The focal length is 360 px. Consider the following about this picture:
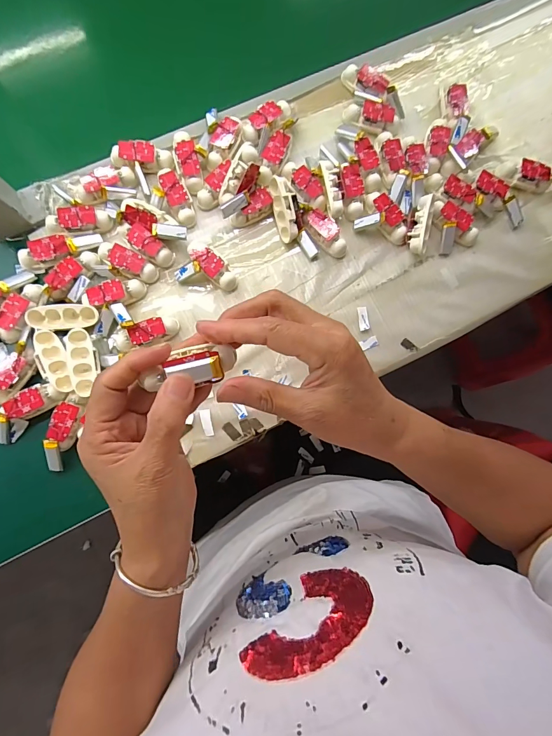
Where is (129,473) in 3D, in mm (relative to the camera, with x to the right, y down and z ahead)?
(-87, 63, 213)

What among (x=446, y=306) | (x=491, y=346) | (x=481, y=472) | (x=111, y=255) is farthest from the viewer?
(x=491, y=346)

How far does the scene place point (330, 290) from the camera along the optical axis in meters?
0.392

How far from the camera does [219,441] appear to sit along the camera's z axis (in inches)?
14.50

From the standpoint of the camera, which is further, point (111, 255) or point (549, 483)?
point (111, 255)

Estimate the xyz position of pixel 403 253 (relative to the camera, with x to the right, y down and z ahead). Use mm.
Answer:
(142, -127, 401)

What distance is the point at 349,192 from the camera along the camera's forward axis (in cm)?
38.8

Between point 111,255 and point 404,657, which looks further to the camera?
point 111,255

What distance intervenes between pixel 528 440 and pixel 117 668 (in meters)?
0.814

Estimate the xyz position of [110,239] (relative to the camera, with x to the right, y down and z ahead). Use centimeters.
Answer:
(-17.6, -13.6, 38.1)

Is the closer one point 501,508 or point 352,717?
point 352,717

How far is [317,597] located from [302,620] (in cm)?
1.7

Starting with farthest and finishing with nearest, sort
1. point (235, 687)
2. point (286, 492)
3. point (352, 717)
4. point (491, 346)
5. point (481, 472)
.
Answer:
point (491, 346)
point (286, 492)
point (481, 472)
point (235, 687)
point (352, 717)

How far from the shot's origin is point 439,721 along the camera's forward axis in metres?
0.167

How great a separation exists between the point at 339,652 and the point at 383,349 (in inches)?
10.54

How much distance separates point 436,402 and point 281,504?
897 mm

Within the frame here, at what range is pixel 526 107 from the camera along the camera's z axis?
431mm

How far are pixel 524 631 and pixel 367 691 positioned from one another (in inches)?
3.56

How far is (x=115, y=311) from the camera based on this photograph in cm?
35.4

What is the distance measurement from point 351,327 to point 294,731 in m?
0.316

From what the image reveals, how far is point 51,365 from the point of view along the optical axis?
344 mm

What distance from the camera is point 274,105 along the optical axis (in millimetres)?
390

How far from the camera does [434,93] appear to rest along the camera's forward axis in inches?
16.70
